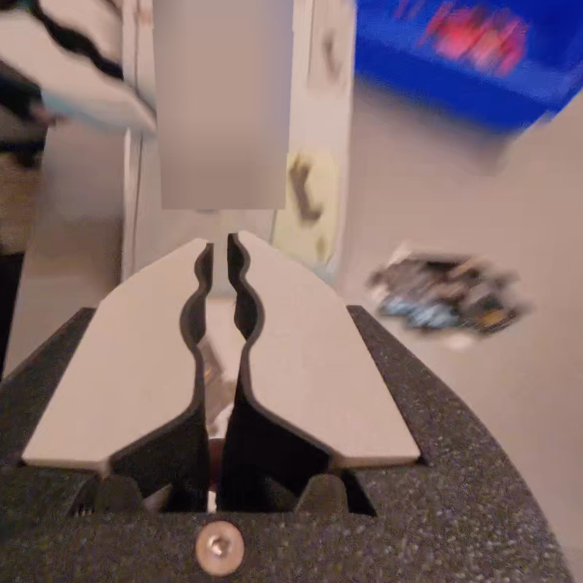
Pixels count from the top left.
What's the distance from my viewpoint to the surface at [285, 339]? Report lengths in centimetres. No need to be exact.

Its depth is about 9 centimetres.

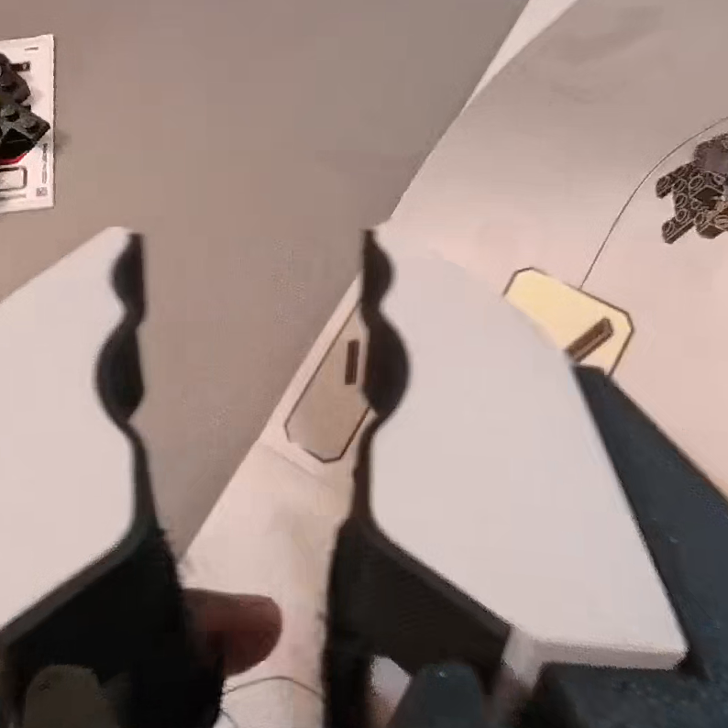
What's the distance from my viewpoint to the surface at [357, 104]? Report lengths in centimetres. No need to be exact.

Its depth is about 23 centimetres.

